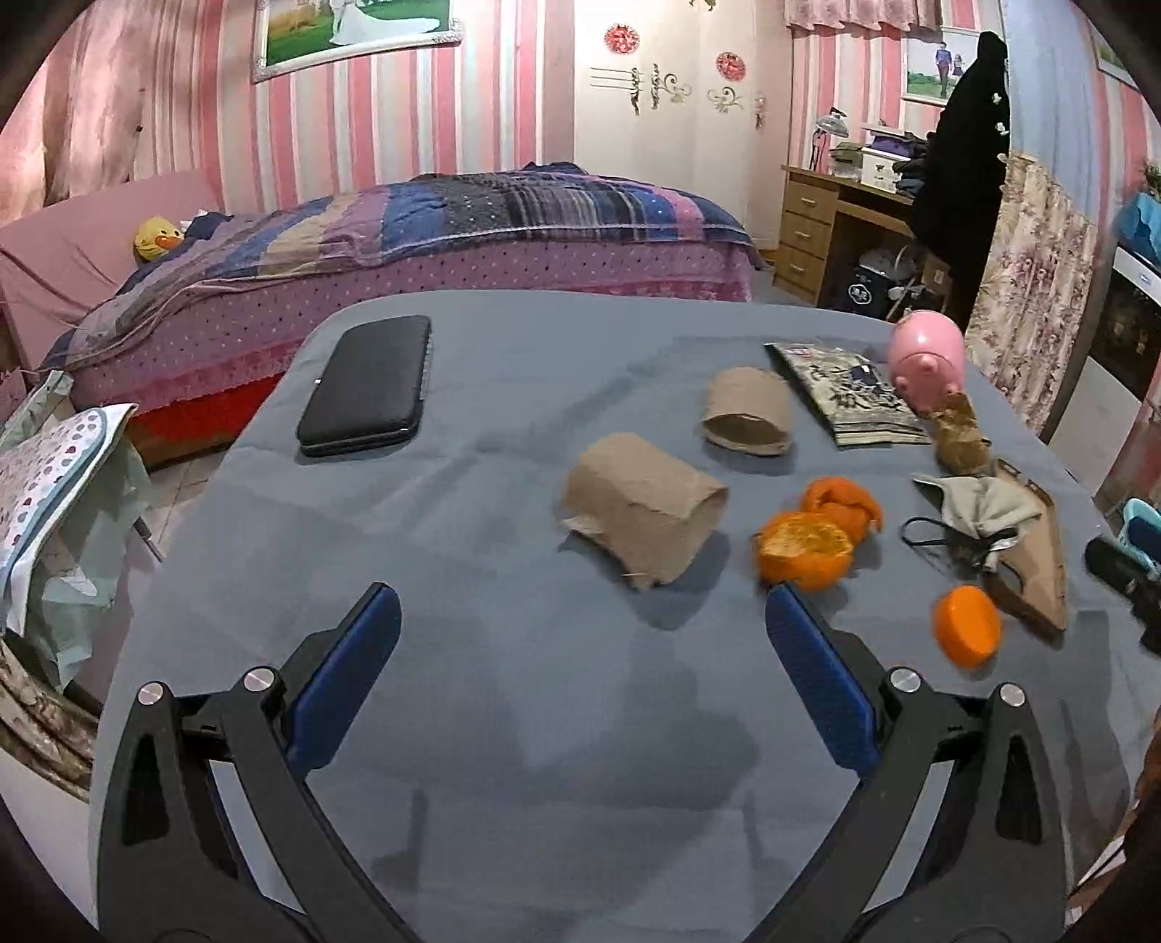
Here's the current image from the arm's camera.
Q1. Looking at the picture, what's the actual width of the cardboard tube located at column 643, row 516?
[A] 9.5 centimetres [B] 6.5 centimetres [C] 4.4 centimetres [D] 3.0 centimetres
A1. B

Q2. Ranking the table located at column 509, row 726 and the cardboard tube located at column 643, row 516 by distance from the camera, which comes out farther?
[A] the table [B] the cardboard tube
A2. B

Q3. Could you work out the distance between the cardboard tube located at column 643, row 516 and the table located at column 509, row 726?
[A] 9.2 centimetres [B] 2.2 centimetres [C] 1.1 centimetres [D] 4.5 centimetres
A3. A

